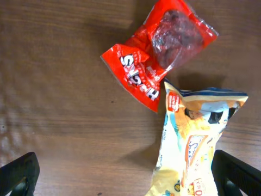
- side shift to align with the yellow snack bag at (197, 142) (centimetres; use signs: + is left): -10.1
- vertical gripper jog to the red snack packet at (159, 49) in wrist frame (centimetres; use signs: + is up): 2.5
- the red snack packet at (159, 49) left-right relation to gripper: right
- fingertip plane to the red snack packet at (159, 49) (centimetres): 18.5
